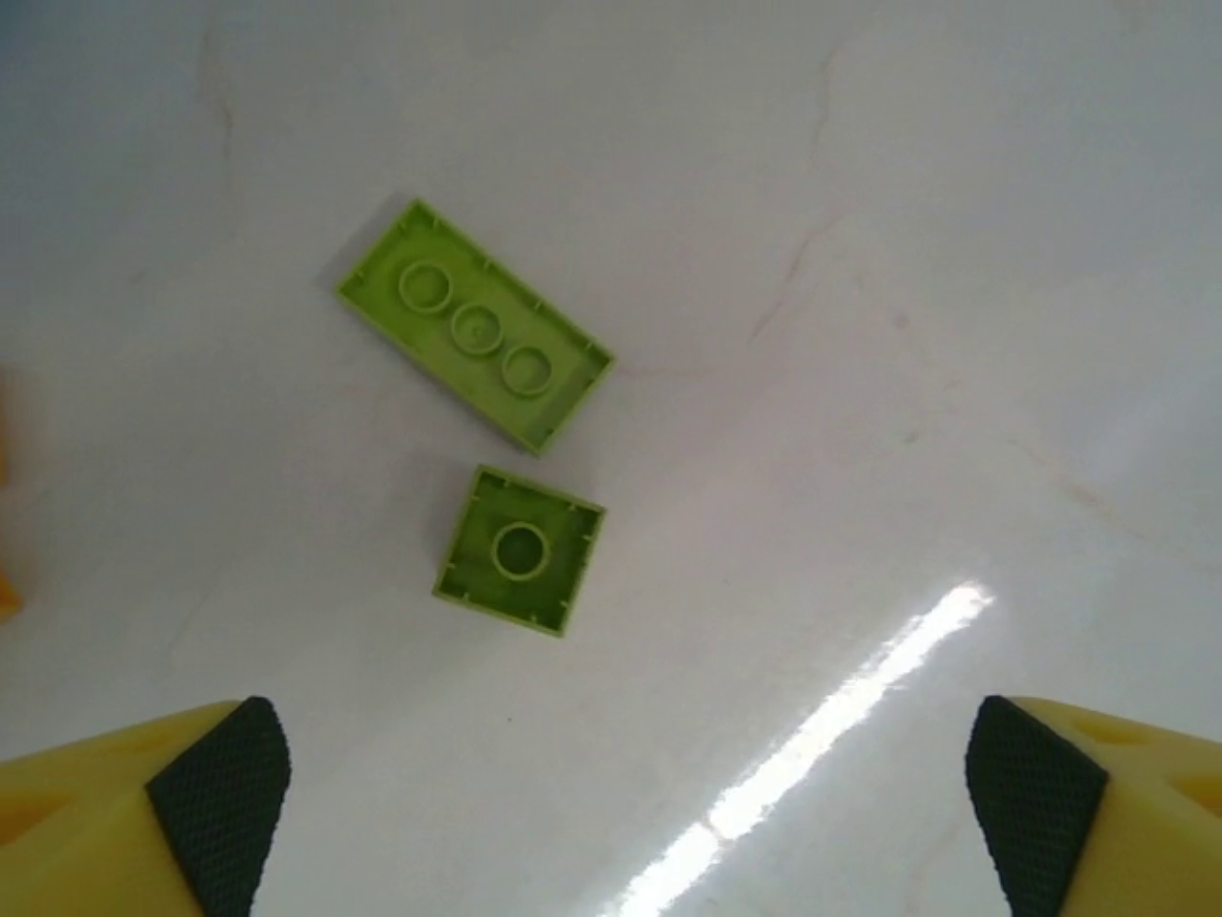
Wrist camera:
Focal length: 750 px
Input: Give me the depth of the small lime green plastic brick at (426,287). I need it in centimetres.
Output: 18.9 cm
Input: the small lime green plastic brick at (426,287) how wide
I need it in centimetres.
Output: 3.2 cm
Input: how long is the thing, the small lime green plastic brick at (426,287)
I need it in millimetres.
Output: 63 mm
